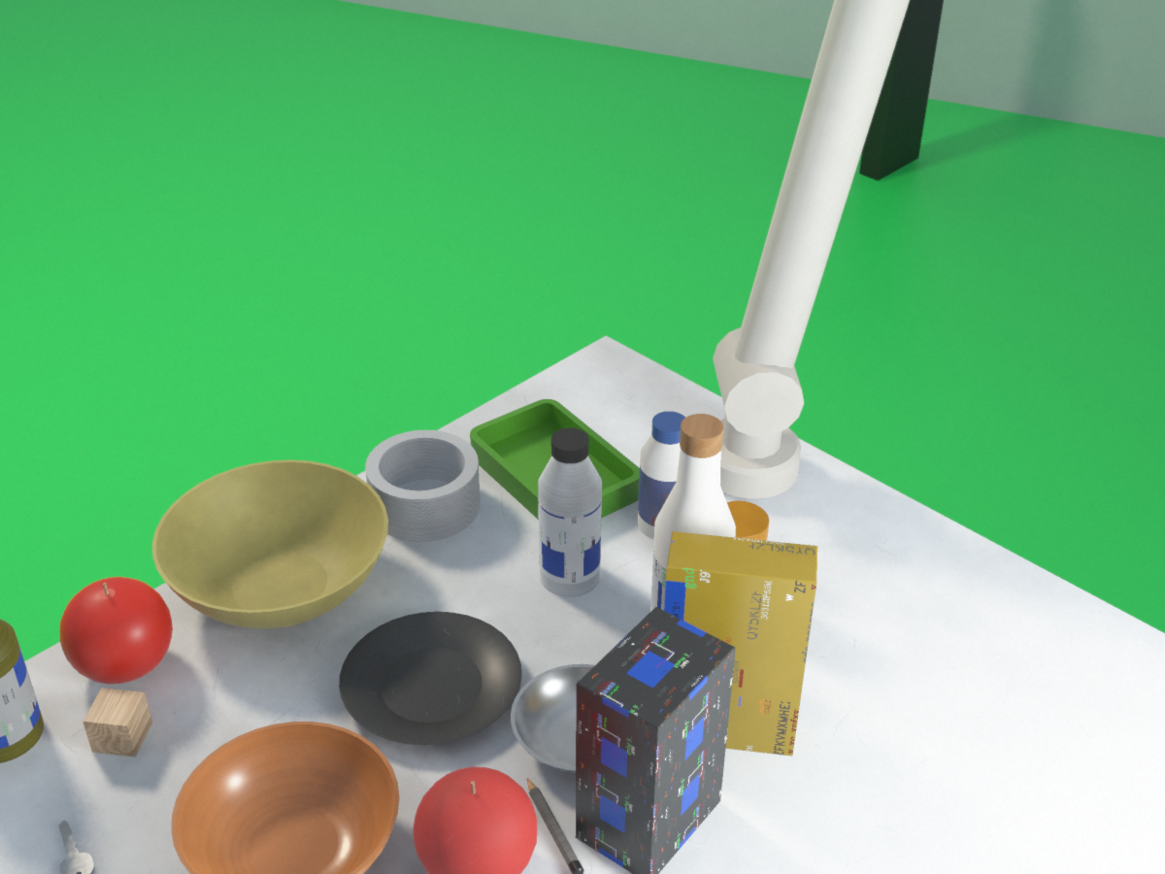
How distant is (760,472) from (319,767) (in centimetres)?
47.7

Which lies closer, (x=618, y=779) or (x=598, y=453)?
(x=618, y=779)

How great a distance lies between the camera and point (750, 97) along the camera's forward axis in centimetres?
404.0

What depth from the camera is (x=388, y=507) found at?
1254 mm

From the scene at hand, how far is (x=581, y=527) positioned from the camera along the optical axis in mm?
1170

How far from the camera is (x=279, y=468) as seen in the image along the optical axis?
1259mm

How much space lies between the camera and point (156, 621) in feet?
3.633

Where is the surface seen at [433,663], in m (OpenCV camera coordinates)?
(-0.118, 0.179, 1.146)

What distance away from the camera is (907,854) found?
1009 millimetres

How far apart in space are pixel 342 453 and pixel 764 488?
1.559 m

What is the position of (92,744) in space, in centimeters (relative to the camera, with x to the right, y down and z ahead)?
(-36.1, 22.7, 107.1)

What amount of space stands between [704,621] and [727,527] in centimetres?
8.2

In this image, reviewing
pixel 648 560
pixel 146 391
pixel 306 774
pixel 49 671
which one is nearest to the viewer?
pixel 306 774

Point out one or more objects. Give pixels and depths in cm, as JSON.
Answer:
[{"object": "bowl", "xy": [271, 542], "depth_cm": 125.6}, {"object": "pencil", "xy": [554, 829], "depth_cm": 101.3}]

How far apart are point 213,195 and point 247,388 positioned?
854 mm

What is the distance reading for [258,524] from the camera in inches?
49.54

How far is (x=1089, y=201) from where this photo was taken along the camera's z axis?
140.18 inches

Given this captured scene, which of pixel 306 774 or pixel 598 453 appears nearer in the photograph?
pixel 306 774
